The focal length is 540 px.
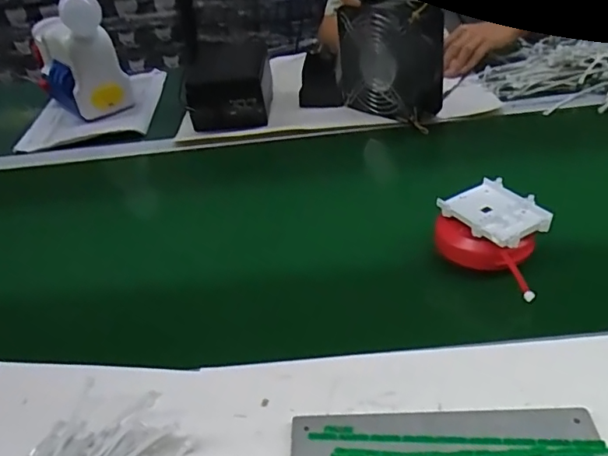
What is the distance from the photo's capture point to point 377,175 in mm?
917

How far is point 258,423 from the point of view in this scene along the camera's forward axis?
1.267 ft

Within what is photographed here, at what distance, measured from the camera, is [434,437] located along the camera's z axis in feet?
1.170

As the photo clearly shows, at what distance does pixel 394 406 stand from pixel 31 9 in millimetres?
2532

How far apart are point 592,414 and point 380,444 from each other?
14.7 centimetres

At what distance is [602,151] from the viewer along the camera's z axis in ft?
3.057

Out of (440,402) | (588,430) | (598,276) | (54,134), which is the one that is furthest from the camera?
(598,276)

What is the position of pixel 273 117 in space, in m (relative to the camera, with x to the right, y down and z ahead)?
(-0.050, -0.181, 0.882)

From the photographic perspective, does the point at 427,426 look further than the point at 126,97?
No

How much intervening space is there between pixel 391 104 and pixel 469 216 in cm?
33.6

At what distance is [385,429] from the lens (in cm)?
36.7

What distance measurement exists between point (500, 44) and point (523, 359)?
68.7 centimetres

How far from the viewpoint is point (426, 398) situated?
39.2cm

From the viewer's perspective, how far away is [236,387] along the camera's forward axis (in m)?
0.406

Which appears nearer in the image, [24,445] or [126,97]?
[24,445]

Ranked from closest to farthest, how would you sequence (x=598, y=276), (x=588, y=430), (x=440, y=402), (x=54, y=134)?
(x=588, y=430), (x=440, y=402), (x=54, y=134), (x=598, y=276)

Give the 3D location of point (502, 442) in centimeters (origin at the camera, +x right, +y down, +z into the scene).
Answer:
(12.8, 13.8, 34.9)

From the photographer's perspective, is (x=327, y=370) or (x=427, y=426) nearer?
(x=427, y=426)

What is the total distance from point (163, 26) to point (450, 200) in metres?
2.067

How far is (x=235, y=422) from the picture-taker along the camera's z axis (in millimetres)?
384

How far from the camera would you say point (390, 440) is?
35.7 centimetres

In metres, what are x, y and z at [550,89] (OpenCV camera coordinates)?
(0.368, -0.208, 0.809)

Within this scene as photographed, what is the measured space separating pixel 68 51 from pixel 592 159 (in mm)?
890
